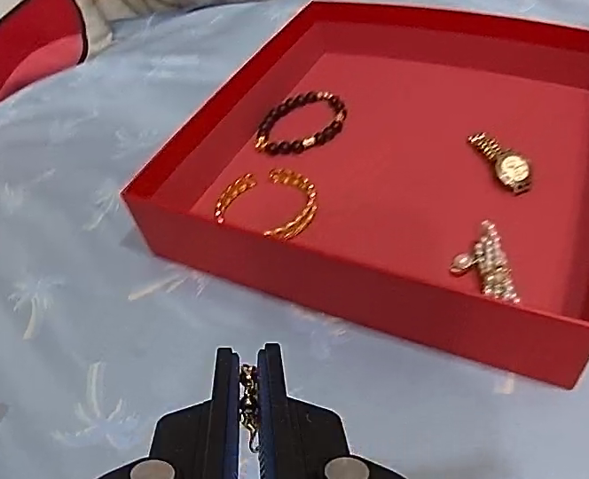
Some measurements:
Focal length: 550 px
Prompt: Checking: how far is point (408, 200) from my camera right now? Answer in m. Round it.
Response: 0.31

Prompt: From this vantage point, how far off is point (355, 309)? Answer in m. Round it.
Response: 0.25

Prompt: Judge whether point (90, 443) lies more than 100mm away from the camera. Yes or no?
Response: Yes.

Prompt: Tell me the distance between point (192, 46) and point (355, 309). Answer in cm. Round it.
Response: 34

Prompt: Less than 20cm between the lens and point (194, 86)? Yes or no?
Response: No.

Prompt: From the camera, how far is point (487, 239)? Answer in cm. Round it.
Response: 26

